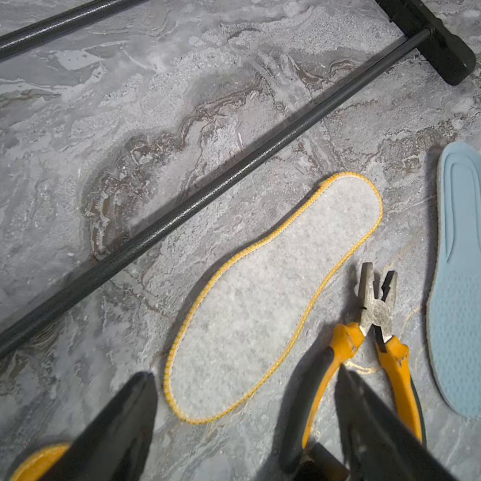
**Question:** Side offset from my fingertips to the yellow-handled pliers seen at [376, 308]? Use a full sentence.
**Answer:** The horizontal offset in the image from the tool tip to the yellow-handled pliers seen at [376, 308] is 105 millimetres right.

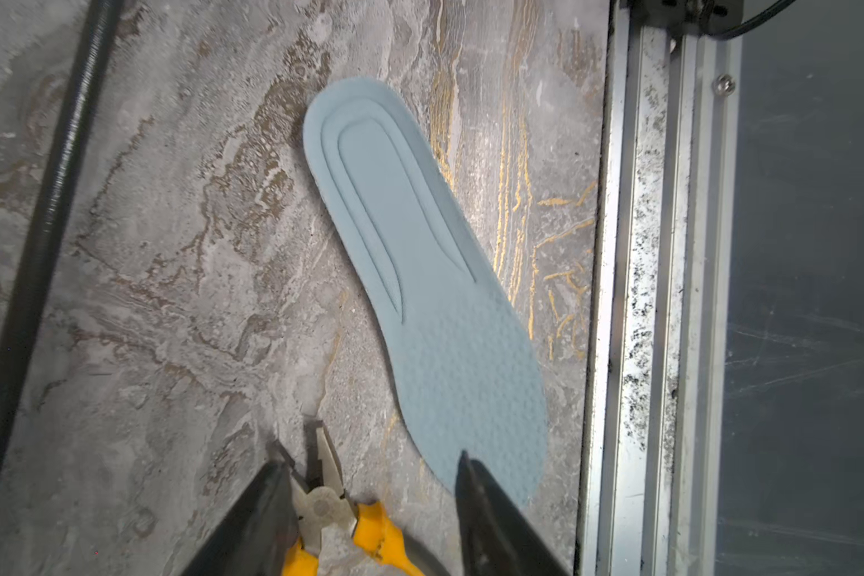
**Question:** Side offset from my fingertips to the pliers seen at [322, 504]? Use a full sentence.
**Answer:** The horizontal offset in the image from the tool tip to the pliers seen at [322, 504] is 27 millimetres left.

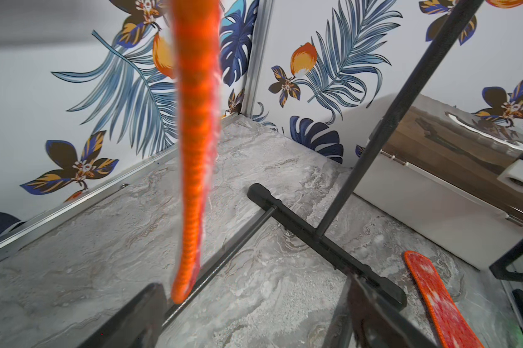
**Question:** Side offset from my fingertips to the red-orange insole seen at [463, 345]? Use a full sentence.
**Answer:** The horizontal offset in the image from the tool tip to the red-orange insole seen at [463, 345] is 306 millimetres right.

